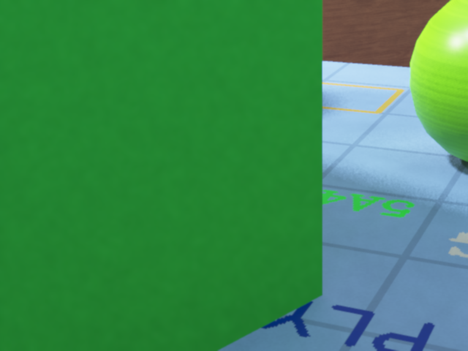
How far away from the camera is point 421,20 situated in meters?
3.562

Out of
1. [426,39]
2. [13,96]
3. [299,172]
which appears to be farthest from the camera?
[426,39]

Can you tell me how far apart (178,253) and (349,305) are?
0.063 metres

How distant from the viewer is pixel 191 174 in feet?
0.698

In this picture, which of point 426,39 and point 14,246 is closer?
point 14,246

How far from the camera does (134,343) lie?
0.213m

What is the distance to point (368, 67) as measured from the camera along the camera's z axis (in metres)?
0.509

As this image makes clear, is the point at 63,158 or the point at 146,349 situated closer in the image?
the point at 63,158

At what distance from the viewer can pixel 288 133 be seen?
0.766 feet

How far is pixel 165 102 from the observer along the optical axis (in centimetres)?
20.2

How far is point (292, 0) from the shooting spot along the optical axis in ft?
0.729

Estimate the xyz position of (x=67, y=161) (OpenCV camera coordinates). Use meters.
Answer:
(-0.035, -0.003, 0.187)

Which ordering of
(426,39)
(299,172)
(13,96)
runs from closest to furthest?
(13,96) → (299,172) → (426,39)

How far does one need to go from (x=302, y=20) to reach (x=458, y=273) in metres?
0.096

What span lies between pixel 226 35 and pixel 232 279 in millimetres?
64

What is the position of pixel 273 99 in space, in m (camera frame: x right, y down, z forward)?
(0.010, -0.019, 0.226)

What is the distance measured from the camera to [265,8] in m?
0.216

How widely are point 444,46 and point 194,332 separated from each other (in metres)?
0.158

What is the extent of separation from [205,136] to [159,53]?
26mm

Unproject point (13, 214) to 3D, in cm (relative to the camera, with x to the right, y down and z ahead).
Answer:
(-4.5, 0.8, 18.1)

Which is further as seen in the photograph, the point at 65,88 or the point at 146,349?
the point at 146,349

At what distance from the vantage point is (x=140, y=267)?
0.685 ft

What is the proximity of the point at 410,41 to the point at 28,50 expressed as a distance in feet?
11.544
